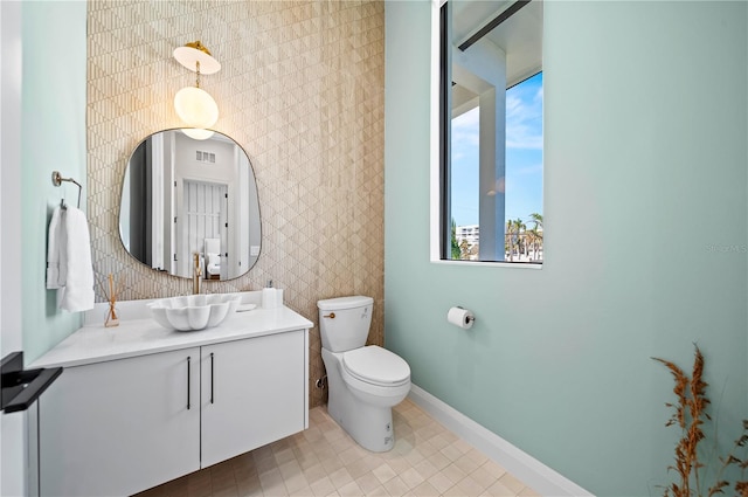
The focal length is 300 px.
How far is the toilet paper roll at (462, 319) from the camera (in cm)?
166.7
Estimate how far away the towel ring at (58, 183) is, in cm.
114.6
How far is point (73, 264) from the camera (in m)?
1.141
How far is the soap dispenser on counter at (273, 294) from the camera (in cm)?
178.6
